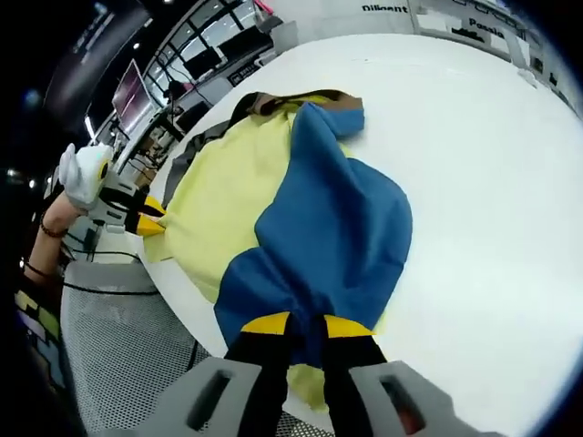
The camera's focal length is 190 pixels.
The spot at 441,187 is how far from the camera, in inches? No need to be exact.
5in
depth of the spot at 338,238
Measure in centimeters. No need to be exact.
13cm
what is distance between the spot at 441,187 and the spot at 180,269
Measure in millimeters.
289mm
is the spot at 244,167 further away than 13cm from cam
Yes
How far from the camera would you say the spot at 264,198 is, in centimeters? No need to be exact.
19cm
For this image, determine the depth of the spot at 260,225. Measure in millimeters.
146mm
